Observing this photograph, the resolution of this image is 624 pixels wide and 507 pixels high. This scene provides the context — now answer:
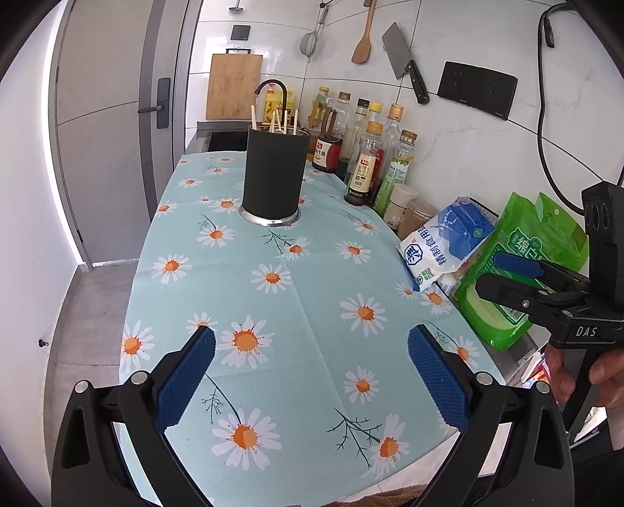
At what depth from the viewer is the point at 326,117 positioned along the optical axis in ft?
1.98

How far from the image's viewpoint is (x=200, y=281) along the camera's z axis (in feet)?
0.96

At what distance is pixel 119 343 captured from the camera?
3.051ft

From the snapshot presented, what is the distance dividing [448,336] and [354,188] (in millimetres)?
372

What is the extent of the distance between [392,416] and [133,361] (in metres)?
0.28

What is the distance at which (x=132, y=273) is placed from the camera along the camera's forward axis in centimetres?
130.0

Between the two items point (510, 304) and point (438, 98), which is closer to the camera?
point (510, 304)

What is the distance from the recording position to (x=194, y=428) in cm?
15.8

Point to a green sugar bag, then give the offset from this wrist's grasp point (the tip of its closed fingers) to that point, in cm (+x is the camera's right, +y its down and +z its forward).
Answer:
[483,275], offset (11.4, -2.5, 0.2)

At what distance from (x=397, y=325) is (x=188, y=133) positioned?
1.28 metres

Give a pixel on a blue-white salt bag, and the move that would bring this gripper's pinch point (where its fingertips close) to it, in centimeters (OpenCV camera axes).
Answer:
(445, 242), offset (22.1, -6.6, 23.0)

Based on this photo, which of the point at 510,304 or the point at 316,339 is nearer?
the point at 510,304

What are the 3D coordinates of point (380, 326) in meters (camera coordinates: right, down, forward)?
(0.085, 0.083, 0.292)

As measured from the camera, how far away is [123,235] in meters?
1.21

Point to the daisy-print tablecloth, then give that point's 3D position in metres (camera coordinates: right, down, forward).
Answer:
(304, 296), at (-0.011, 0.046, 0.309)

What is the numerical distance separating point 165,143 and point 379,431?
1411 mm

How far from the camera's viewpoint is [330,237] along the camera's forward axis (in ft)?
1.40

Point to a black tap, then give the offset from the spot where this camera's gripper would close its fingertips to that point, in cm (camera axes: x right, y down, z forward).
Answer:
(284, 97), offset (-13.2, -78.9, 78.9)

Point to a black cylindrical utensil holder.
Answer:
(274, 176)

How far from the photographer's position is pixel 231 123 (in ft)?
3.38

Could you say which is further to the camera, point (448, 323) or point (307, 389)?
point (448, 323)

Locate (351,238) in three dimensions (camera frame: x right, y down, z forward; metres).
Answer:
(0.070, -0.041, 0.436)
